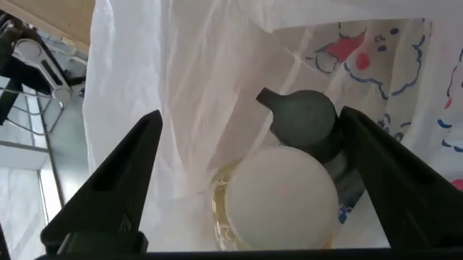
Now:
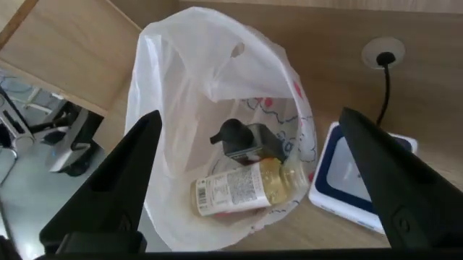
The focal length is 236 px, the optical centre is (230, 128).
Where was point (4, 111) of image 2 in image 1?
[43, 61]
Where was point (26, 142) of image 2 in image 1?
[65, 94]
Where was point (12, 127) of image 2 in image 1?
[51, 78]
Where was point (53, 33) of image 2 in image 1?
out of view
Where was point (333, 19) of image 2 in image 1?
out of view
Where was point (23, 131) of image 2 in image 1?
[61, 83]
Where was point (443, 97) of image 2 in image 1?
out of view
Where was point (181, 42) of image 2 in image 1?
out of view
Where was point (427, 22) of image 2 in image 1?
out of view
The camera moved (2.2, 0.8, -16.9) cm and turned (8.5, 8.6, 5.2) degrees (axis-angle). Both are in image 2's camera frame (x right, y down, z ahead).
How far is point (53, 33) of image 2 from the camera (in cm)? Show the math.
Match in image 1: out of view, so can't triangulate
Depth: about 53.9 cm
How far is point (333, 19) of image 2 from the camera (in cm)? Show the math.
Match in image 1: out of view, so can't triangulate
Depth: about 43.5 cm
